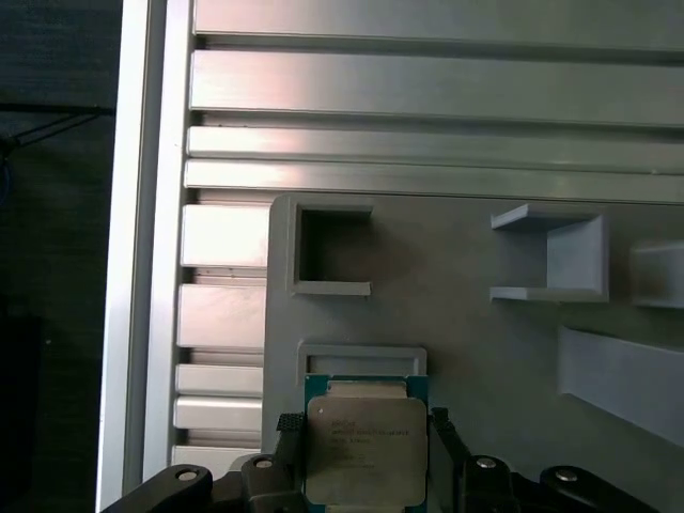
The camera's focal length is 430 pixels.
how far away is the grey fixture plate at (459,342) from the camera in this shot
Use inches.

8.0 in.

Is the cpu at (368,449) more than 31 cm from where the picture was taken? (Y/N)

N.

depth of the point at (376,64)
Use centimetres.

21.5 cm.

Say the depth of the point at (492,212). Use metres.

0.206 m.

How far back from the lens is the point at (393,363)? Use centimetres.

19.1 cm.

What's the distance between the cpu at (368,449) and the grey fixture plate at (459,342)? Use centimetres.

7.8 cm.

